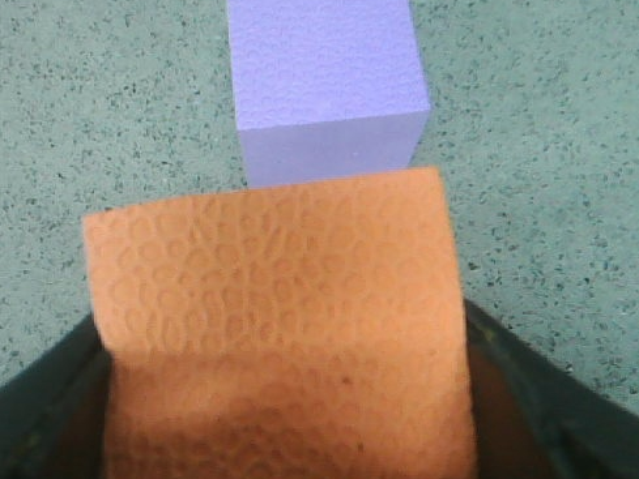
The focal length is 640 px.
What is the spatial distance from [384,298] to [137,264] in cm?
3.9

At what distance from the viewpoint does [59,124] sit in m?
0.26

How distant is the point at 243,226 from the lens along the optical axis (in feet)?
0.33

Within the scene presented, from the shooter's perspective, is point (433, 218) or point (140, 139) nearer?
point (433, 218)

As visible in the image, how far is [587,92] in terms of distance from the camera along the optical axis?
0.878 feet

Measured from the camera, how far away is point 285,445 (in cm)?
9.7

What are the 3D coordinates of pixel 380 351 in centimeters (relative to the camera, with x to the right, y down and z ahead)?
(0.9, 1.7, 10.0)

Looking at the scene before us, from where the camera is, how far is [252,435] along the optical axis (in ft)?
0.32

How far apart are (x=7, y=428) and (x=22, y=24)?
25.0cm

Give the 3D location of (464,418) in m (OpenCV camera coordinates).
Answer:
(0.022, 0.027, 0.100)

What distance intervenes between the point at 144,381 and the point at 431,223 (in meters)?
0.05

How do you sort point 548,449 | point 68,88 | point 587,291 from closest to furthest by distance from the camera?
1. point 548,449
2. point 587,291
3. point 68,88

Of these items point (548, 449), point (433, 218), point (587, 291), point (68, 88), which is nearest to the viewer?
point (548, 449)

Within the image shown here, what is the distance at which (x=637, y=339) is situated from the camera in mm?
237

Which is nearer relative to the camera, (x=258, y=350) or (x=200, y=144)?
(x=258, y=350)

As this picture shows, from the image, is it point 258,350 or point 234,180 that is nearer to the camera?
point 258,350

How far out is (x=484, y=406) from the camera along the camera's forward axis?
0.318 feet

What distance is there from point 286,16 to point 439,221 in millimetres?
127

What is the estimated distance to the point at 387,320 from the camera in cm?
10.1

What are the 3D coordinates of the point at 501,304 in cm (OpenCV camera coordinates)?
(6.5, 2.3, 23.9)

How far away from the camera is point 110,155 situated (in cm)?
25.5

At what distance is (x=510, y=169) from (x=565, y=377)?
17.7cm

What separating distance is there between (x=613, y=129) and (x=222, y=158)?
157mm
